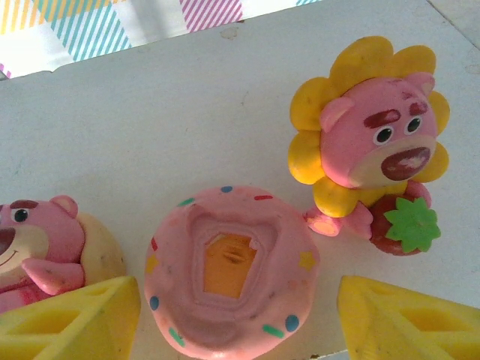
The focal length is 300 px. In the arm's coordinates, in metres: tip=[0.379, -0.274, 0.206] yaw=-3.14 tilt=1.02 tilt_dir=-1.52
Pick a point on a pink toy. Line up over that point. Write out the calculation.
Pink toy: pixel (232, 266)
Going straight down, the gripper lands at: (239, 294)
Error right in the image ≈ -0.002 m
Error up in the image ≈ 0.010 m
Image right, in the arm's axes = (cos(yaw), sin(yaw)) = (cos(-3.14), sin(-3.14)) = (-1.000, -0.002)
Image up, in the arm's axes = (-sin(yaw), cos(yaw)) = (0.002, -1.000)
Move = error right × image right + error up × image up = -0.002 × (-1.000, -0.002) + 0.010 × (0.002, -1.000) = (0.002, -0.010) m
New position = tip + move = (0.379, -0.274) + (0.002, -0.010) = (0.381, -0.284) m
Length of the move = √(0.002² + (-0.010)²) = 0.010 m
Lined up to begin with (within 0.02 m)? 0.010 < 0.02, so yes
